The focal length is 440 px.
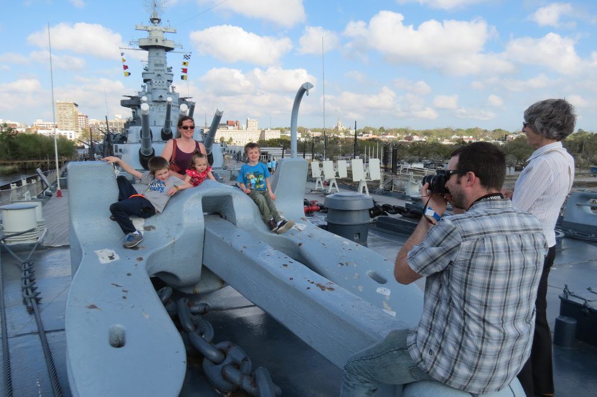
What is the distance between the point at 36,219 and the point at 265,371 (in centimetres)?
476

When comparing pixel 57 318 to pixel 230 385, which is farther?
pixel 57 318

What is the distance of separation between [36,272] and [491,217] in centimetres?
503

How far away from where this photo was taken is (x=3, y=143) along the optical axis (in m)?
64.7

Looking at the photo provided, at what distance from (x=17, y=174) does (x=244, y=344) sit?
6685 centimetres

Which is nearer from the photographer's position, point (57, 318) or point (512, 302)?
point (512, 302)

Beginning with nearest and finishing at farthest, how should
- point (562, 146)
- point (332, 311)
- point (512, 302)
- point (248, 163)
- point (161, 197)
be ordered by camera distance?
point (512, 302) < point (332, 311) < point (562, 146) < point (161, 197) < point (248, 163)

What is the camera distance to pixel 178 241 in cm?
323

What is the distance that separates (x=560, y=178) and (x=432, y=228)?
50.9 inches

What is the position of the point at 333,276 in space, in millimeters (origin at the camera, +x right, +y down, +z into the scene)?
(247, 552, 3121)

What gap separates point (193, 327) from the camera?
2844mm

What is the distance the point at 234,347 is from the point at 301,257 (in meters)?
1.11

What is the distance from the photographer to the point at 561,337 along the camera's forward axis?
10.2 ft

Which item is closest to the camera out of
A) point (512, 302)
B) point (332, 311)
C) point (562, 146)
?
point (512, 302)

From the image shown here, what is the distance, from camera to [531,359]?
2457 millimetres

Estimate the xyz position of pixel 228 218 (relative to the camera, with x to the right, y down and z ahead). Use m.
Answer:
(-0.56, 0.16, 3.56)

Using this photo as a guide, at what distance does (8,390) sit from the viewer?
2.41 meters

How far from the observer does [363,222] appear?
5621mm

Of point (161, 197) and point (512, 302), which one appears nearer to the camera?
point (512, 302)

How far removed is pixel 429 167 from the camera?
3356 cm

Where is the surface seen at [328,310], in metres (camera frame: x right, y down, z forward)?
(0.13, 0.50, 1.97)

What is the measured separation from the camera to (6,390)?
245 cm

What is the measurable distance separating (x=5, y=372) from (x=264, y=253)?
172 centimetres
